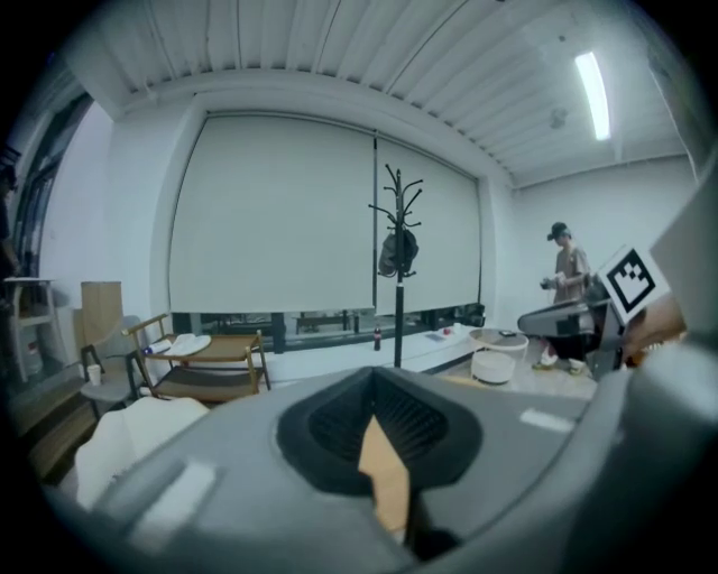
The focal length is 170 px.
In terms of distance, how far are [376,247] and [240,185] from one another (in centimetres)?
124.3

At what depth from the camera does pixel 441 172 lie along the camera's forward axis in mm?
1818

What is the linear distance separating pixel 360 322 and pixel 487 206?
7.720 feet

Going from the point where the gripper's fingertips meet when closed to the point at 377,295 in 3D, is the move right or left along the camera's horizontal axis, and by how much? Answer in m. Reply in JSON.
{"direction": "right", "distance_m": 0.079}

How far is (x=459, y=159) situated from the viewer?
1744mm

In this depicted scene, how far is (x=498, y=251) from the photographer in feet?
6.540

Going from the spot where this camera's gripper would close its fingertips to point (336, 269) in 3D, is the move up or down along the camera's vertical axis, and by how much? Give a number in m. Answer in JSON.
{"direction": "up", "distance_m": 0.152}

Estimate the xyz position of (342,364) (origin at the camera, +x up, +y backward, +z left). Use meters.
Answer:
(-0.635, -1.203, 0.190)

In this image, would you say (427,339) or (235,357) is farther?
(427,339)

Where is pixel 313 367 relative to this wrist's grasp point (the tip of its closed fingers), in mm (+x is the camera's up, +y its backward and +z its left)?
(-576, -1025, 406)

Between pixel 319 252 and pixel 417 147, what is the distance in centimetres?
168.1

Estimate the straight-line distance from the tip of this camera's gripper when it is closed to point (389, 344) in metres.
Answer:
1.551

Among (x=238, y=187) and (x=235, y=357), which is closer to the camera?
(x=235, y=357)

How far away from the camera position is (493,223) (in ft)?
6.483

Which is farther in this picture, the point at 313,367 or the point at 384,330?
the point at 384,330

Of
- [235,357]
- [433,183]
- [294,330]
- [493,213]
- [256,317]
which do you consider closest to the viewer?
[235,357]

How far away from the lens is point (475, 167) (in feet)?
5.999

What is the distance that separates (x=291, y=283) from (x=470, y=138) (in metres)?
2.711

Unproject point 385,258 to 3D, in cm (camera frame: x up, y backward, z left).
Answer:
(14.9, -107.1, -11.2)

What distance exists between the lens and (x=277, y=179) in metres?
1.140

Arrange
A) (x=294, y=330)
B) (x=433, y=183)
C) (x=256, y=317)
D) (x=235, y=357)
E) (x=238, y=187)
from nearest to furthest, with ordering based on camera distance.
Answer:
1. (x=235, y=357)
2. (x=238, y=187)
3. (x=256, y=317)
4. (x=294, y=330)
5. (x=433, y=183)

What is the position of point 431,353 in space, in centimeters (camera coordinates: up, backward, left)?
(-70.3, -152.0, -61.7)

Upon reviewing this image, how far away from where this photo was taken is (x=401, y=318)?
1018 mm

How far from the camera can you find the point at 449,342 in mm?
1612

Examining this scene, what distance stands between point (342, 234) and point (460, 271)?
1.520 m

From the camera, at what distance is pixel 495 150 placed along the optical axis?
1689mm

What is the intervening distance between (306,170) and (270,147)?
1.287 feet
